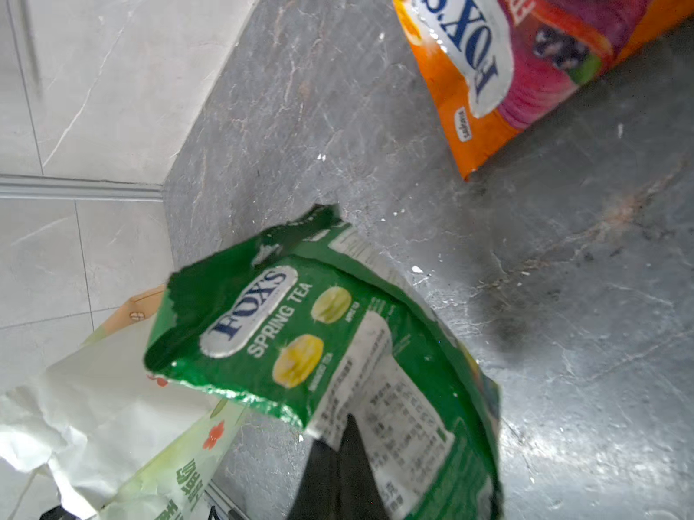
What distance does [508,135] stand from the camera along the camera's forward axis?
0.533 feet

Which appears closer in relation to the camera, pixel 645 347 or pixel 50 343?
pixel 645 347

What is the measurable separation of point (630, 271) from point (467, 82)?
0.134 metres

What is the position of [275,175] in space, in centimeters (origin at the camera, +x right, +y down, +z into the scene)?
(-9.1, -10.0, 36.4)

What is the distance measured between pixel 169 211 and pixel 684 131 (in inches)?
33.00

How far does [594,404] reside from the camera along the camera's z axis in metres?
0.163

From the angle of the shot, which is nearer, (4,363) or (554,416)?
(554,416)

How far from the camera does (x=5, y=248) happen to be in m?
0.613

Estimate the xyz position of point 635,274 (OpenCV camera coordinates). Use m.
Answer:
(0.142, 0.007, 0.146)

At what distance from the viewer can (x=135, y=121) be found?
548 millimetres

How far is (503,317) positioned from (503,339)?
1.4cm

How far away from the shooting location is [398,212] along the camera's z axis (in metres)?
0.240

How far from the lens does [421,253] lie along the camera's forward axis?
229mm

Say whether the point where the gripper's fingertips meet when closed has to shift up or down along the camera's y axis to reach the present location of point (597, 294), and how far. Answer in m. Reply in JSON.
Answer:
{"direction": "up", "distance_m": 0.033}

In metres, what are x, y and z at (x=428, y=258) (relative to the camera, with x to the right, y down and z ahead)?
(0.062, -0.001, 0.225)

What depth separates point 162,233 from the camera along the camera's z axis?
0.826 metres

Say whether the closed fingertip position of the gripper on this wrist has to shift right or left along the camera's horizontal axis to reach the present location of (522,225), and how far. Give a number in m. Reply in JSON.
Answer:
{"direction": "right", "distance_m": 0.109}

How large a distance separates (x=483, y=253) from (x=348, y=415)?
152 millimetres

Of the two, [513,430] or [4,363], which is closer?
[513,430]

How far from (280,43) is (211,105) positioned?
0.684 feet

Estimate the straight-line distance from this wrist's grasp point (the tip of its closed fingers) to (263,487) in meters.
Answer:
0.517

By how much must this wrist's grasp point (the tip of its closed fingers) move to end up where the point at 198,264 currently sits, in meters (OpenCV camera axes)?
(-0.047, -0.049, 0.004)

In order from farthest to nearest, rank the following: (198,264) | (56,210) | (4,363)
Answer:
1. (56,210)
2. (4,363)
3. (198,264)

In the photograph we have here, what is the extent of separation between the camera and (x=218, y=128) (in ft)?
1.538

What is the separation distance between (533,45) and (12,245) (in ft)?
3.136

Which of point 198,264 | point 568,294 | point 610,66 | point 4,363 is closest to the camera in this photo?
point 198,264

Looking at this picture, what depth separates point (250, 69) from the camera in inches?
14.95
